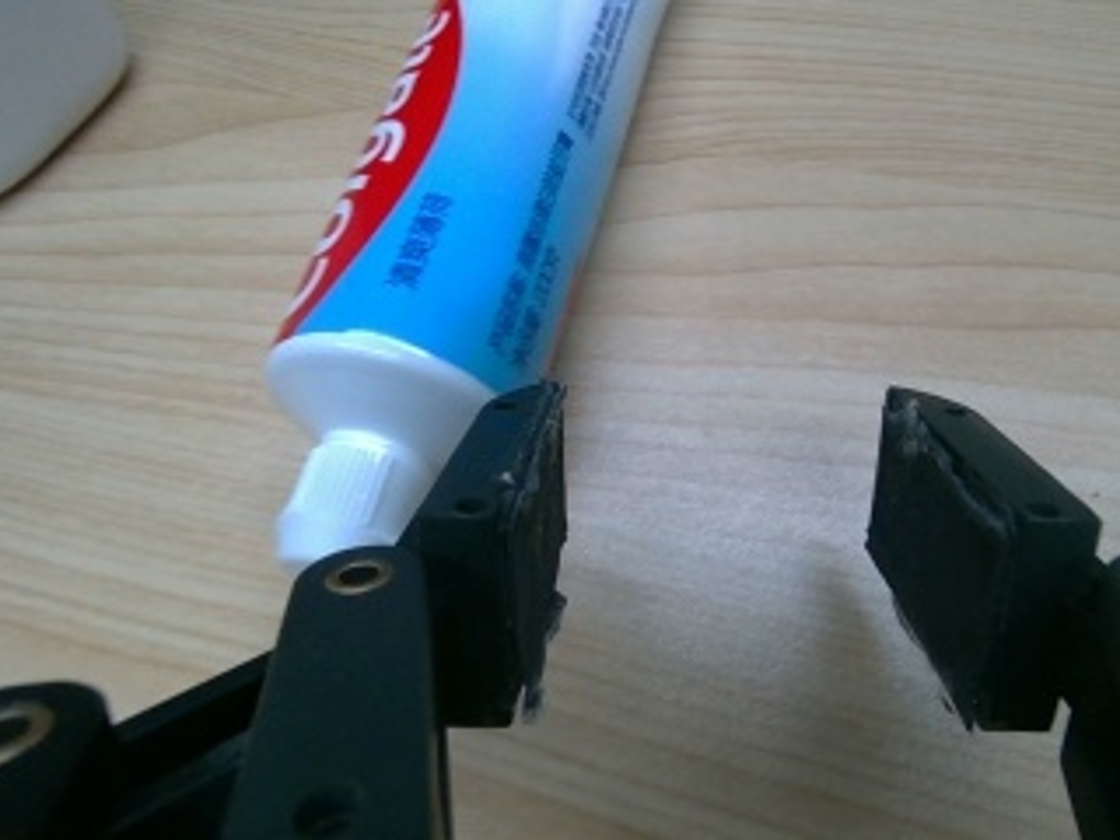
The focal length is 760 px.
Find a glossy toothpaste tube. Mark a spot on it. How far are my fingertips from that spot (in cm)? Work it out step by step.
Where the fingertips would meet: pixel (720, 464), depth ~ 11.2 cm
Glossy toothpaste tube: pixel (432, 299), depth ~ 10.1 cm
Forward = object depth - fingertip depth = 10.1 - 11.2 = -1.1 cm
Right of the fingertips ~ -3.9 cm
Down from the fingertips ~ -2.3 cm
Distance = sqrt(forward**2 + right**2 + down**2) = sqrt((-1.1)**2 + (-3.9)**2 + (-2.3)**2) = 4.7 cm
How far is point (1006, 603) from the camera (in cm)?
6.9
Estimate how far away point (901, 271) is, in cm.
14.9
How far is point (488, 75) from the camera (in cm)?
12.5
